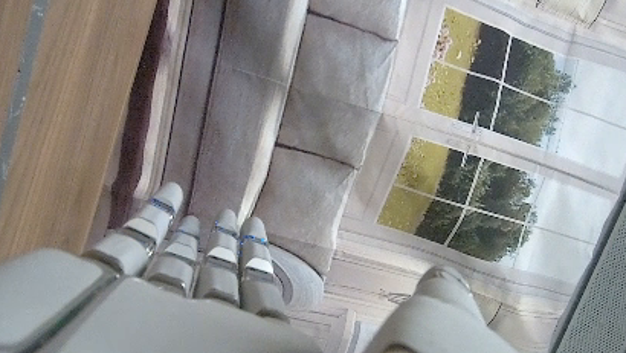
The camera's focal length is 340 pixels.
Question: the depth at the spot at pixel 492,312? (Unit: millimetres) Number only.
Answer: 652

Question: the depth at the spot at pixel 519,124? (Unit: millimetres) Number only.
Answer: 620

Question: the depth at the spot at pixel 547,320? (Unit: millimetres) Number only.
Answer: 675

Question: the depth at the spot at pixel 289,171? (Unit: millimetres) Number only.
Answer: 589

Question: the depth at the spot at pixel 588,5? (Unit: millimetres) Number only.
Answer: 657

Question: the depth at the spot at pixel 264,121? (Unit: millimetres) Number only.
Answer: 570

